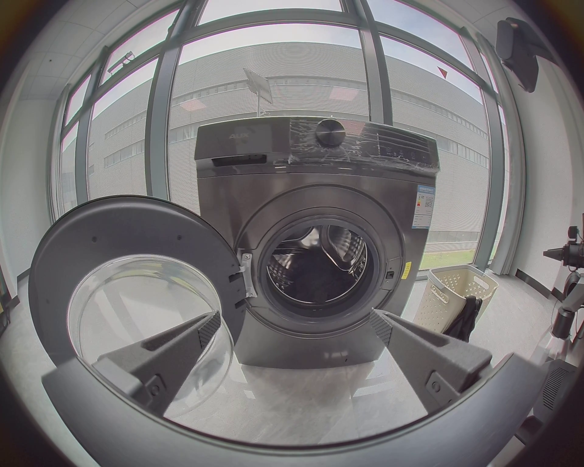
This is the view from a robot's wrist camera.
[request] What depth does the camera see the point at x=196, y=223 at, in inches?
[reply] 9.7 inches
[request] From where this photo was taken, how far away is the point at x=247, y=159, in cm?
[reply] 30.0 centimetres
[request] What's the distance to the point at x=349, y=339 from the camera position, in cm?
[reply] 45.2 centimetres
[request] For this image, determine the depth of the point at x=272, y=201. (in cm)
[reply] 33.1 centimetres
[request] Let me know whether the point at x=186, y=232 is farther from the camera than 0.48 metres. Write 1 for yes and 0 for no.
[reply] 0
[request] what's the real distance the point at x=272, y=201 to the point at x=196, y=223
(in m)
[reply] 0.158 metres
